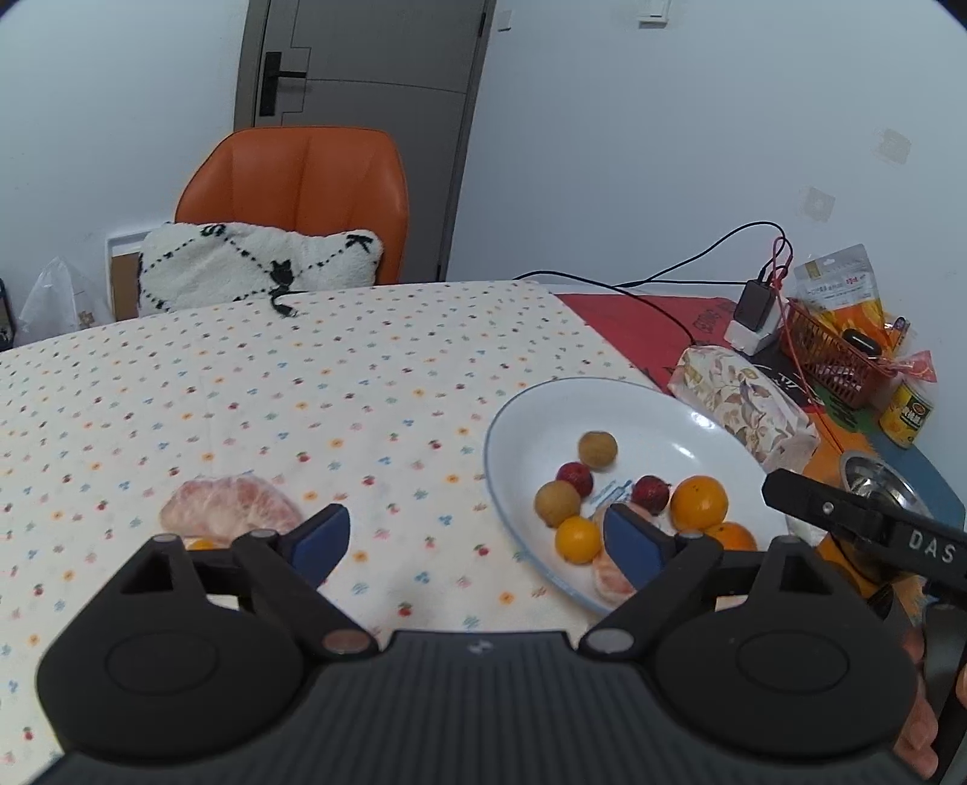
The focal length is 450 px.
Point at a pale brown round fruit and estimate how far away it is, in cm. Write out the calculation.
Location: (555, 502)
Opposite edges: (537, 513), (576, 490)
Span in pixels = sqrt((576 - 537)**2 + (513 - 490)**2) = 45 px
True span ~ 2.5 cm
Distance = focal length * true span / span in pixels = 450 * 2.5 / 45 = 25.0 cm
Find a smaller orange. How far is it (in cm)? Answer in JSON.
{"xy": [737, 538], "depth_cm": 21.7}
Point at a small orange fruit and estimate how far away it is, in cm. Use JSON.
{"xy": [700, 502], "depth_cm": 24.5}
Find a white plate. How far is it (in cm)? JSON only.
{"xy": [663, 437], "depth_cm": 32.0}
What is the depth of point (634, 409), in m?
0.327
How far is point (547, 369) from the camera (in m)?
0.407
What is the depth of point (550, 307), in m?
0.518
